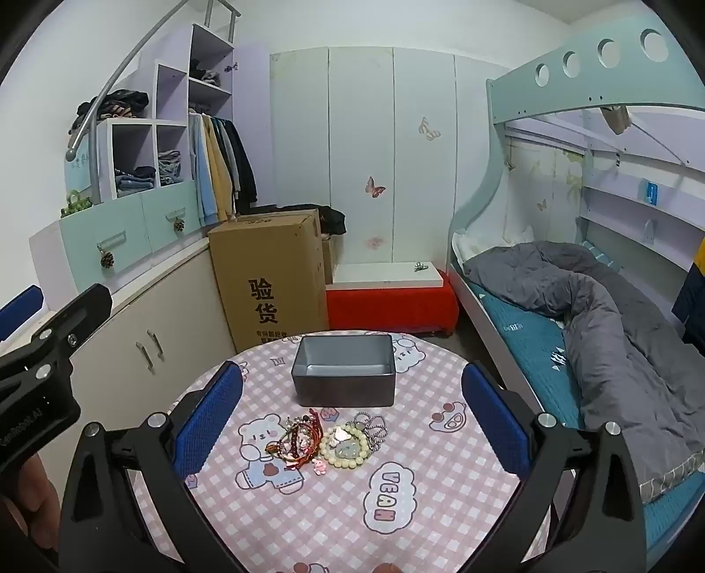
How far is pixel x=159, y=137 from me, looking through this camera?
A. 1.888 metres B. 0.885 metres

B. 0.885 metres

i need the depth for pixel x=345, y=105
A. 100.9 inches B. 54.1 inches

B. 54.1 inches

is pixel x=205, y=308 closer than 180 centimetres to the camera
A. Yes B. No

A. Yes

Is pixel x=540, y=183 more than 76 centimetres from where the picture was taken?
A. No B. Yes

B. Yes

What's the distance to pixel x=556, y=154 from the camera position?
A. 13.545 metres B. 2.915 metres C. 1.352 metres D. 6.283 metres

C. 1.352 metres

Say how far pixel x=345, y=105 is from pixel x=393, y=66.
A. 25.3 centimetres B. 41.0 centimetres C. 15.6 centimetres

B. 41.0 centimetres

